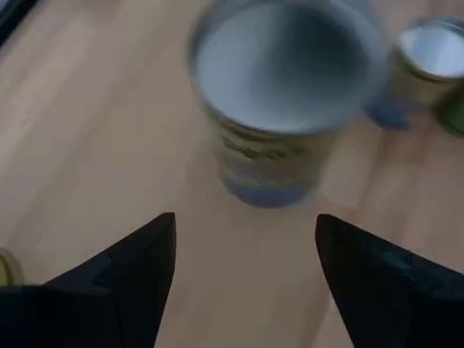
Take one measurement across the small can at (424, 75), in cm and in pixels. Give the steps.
Physical size ≈ 6.5 cm
Edges: (397, 42), (441, 96)
Apparent size = √((441 - 397)² + (96 - 42)²) = 70 px
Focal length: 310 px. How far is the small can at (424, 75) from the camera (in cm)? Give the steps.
Depth = focal length × physical size / apparent size = 310 × 6.5 / 70 = 28.8 cm
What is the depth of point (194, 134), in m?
0.21
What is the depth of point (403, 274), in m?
0.07
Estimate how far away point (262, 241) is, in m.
0.18
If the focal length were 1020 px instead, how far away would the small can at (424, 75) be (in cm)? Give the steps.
Depth = focal length × physical size / apparent size = 1020 × 6.5 / 70 = 94.7 cm
